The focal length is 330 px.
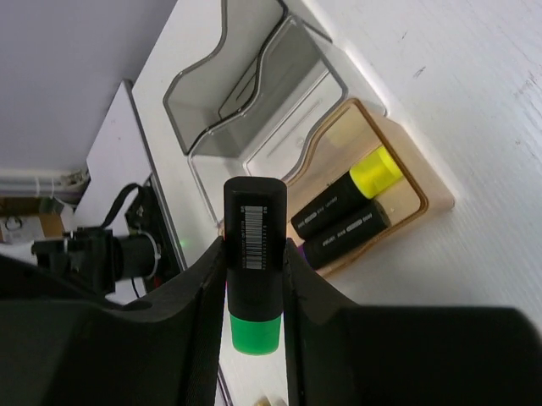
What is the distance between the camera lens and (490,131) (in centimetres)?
20.2

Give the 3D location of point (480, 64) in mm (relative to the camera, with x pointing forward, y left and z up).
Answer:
(205, -131, 90)

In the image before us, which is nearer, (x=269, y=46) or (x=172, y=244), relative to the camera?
(x=269, y=46)

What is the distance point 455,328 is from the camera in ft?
0.108

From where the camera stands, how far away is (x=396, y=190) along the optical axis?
0.797ft

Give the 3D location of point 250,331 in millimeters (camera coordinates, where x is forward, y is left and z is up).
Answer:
(161, 10, -60)

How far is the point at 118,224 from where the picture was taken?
23.09 inches

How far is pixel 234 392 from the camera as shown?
1.238 feet

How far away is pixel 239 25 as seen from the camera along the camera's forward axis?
0.312 m

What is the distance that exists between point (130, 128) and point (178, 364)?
552mm

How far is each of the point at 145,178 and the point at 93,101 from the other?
19.6 centimetres

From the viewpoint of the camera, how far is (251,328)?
0.523 ft

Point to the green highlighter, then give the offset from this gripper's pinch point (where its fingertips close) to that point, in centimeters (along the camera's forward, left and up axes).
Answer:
[252, 270], offset (-0.7, 0.2, -1.0)

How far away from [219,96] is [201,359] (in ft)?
1.122

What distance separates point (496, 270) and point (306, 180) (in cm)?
15.8

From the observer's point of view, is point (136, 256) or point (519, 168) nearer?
point (519, 168)

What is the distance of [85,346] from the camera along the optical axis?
0.120 feet
